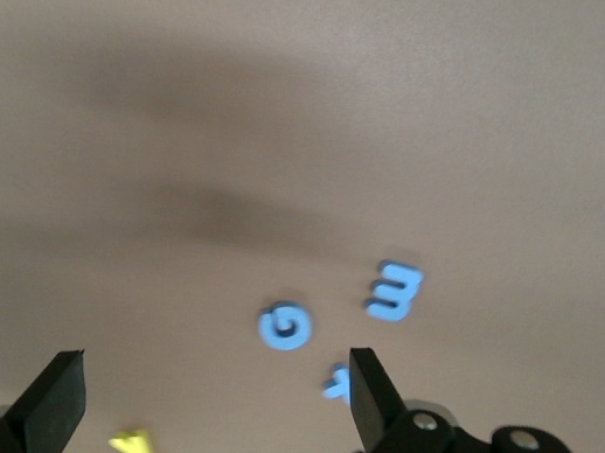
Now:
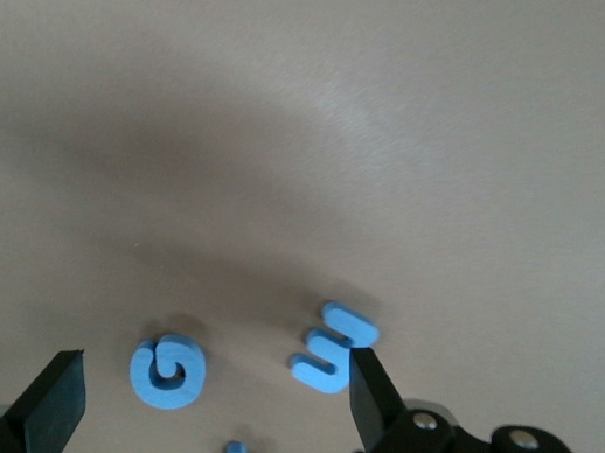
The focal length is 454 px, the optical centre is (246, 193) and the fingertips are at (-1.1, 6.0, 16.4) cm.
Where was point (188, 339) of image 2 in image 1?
[295, 303]
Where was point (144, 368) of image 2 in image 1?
[267, 326]
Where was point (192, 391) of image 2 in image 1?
[304, 335]
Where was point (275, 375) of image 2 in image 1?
[355, 314]
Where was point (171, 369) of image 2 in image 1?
[286, 324]
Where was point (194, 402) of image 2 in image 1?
[307, 341]
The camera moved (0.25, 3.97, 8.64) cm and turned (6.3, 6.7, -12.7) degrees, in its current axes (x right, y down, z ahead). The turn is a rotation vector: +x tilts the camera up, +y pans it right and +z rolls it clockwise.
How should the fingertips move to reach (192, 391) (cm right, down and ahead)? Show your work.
Same point in image 1: (304, 335)
Lens distortion: small
Corrected for the turn = (304, 335) rotated by (-6.3, -6.7, 12.7) degrees = (213, 395)
Disparity in x = 213 - 192 = 21 px
Pixels from centre = 213 - 246 = -33 px
Depth = (focal length * move right - pixels from centre * move ahead) / disparity = (454 * 0.25 - (-33) * 8.64) / 21 = (113.5 - (-285.12)) / 21 = 398.62 / 21 = 19.0 cm
Right of the camera = (x - centre x) * depth / focal length = (192 - 246) * 19.0 / 454 = -2.3 cm
Down from the camera = (y - centre y) * depth / focal length = (391 - 193) * 19.0 / 454 = 8.3 cm
Offset = (right, down, depth) - fingertips = (-2.3, 8.3, 19.0) - (-1.1, 6.0, 16.4) = (-1.2, 2.3, 2.6) cm
Is that point where the fingertips would close? no
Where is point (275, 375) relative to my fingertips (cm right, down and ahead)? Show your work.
Same point in image 1: (355, 314)
Lens distortion: small
Corrected for the turn = (355, 314) rotated by (-6.3, -6.7, 12.7) degrees = (268, 382)
Disparity in x = 268 - 275 = -7 px, too small to triangulate
Depth by eye ~ 19.8 cm
Right of the camera = (x - centre x) * depth / focal length = (275 - 246) * 19.8 / 454 = 1.3 cm
Down from the camera = (y - centre y) * depth / focal length = (375 - 193) * 19.8 / 454 = 7.9 cm
Offset = (right, down, depth) - fingertips = (1.3, 7.9, 19.8) - (-1.1, 6.0, 16.4) = (2.4, 1.9, 3.4) cm
Is that point where the fingertips would close? no
